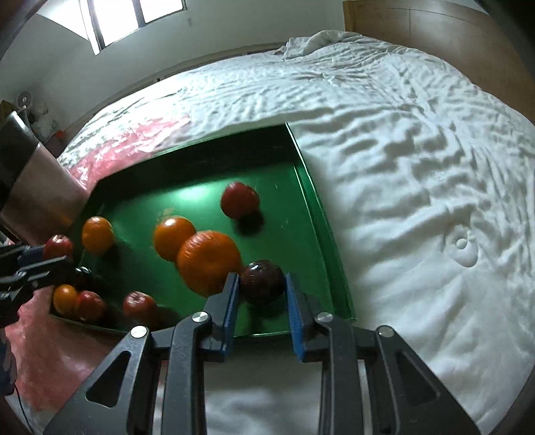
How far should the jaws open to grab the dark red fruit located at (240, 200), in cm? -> 3.2 centimeters
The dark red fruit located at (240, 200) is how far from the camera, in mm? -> 168 millimeters
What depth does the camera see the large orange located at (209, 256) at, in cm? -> 12.6 centimeters
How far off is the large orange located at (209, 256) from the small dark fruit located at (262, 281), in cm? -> 3.9 centimeters
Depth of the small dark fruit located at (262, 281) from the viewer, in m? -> 0.111 meters
